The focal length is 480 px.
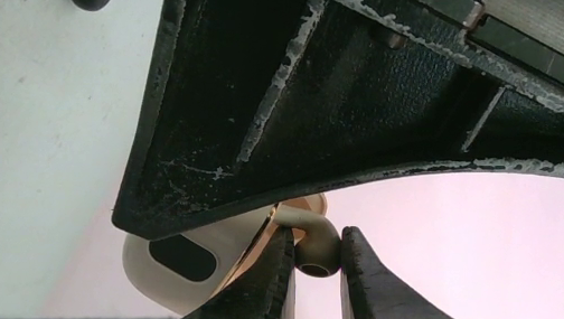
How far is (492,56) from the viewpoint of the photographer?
0.263 feet

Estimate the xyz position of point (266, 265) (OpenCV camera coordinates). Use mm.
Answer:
(-3, 23, 105)

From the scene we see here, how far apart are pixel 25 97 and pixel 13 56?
48 millimetres

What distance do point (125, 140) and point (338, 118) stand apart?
63.7 centimetres

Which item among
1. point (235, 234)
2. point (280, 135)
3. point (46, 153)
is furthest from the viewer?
point (46, 153)

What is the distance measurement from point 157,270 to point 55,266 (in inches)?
23.77

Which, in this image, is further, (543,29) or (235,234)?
(235,234)

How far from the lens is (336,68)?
96 mm

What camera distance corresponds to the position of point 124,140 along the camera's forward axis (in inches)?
27.04

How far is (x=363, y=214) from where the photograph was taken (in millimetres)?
770

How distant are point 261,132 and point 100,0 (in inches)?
12.30

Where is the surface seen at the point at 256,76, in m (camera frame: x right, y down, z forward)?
(-0.005, -0.017, 0.098)

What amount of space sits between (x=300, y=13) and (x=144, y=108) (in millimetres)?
39

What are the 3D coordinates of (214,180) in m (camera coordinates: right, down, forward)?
(-0.015, 0.005, 0.113)

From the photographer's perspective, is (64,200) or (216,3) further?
(64,200)

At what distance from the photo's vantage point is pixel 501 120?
92 millimetres

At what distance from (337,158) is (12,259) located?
512mm

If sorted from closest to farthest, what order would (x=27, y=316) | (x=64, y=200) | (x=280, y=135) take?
(x=280, y=135) < (x=64, y=200) < (x=27, y=316)

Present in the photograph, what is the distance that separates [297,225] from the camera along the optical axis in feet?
0.456

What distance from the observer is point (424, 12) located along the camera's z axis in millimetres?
77

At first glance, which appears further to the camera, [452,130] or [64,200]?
[64,200]

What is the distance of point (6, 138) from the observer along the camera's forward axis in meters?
0.384

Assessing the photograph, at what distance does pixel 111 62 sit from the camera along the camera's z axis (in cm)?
50.5
